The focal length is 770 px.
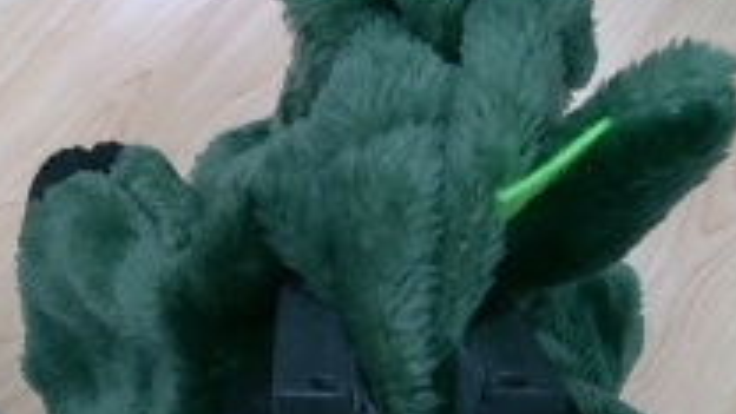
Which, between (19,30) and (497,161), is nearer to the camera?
(497,161)

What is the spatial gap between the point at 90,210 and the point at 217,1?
12.70 inches

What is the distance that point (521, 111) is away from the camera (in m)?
0.089

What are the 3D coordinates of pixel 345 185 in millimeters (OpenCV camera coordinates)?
(-3, -2, 86)

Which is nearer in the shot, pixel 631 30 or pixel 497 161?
pixel 497 161

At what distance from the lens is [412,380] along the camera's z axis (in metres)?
0.081

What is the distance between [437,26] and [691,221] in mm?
299

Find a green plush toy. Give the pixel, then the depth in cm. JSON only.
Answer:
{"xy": [408, 217], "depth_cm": 8.4}

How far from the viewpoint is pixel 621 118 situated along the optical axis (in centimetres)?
8.5

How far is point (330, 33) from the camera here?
0.102 metres

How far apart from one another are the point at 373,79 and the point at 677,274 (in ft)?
0.966

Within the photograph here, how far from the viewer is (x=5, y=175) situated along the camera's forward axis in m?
0.389

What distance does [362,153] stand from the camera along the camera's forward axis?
0.286 feet

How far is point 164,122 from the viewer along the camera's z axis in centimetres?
39.8

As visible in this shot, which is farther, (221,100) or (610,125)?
(221,100)

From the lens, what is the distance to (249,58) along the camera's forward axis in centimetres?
41.3

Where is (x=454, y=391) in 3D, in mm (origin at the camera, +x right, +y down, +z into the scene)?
(9, 20, 83)
